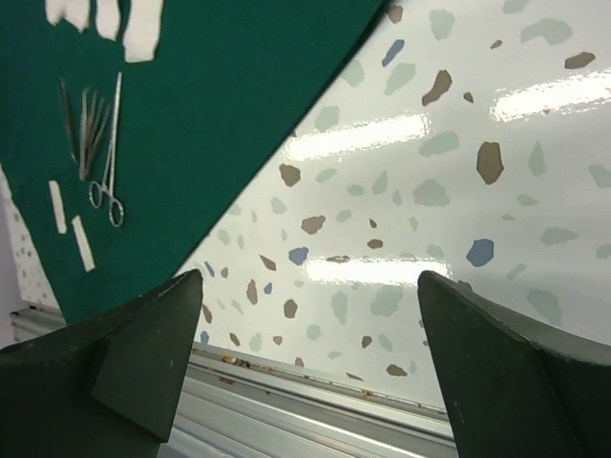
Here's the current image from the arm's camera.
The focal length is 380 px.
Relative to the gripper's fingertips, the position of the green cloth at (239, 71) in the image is higher.
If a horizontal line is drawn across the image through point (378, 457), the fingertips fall above it.
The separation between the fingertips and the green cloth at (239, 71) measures 19.1 cm.
